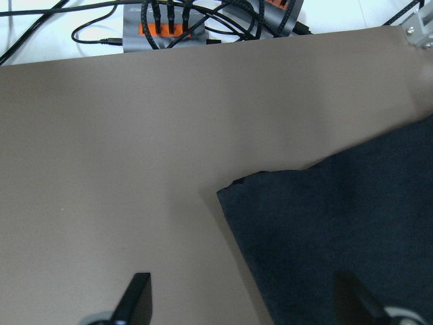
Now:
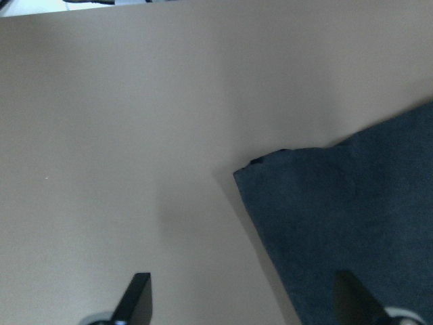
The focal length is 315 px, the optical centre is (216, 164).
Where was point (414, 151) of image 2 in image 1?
[380, 173]
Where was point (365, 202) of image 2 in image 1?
[335, 218]
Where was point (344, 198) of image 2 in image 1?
[315, 215]
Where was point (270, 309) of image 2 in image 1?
[249, 312]
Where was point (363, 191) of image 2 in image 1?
[333, 209]
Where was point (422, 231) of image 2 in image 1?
[386, 245]
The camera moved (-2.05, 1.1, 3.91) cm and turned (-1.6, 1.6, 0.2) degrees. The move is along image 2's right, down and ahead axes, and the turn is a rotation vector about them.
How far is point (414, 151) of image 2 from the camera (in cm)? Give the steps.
Same point in image 1: (380, 173)
Lens distortion: small
With the camera's turn undone = (380, 173) rotated by (1.6, -1.6, -0.2) degrees = (369, 164)
Disparity in x = 369 - 414 = -45 px
Pixels from centre = 369 - 216 = 153 px
Depth = (focal length * move right - pixels from centre * move ahead) / disparity = (315 * (-2.05) - 153 * 3.91) / (-45) = (-645.75 - 598.23) / (-45) = -1243.98 / (-45) = 27.6 cm
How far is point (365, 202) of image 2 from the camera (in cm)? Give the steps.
Same point in image 1: (335, 218)
Lens distortion: small
With the camera's turn undone = (335, 218) rotated by (1.6, -1.6, -0.2) degrees = (325, 208)
Disparity in x = 325 - 365 = -40 px
Pixels from centre = 325 - 216 = 109 px
Depth = (focal length * move right - pixels from centre * move ahead) / disparity = (315 * (-2.05) - 109 * 3.91) / (-40) = (-645.75 - 426.19) / (-40) = -1071.94 / (-40) = 26.8 cm
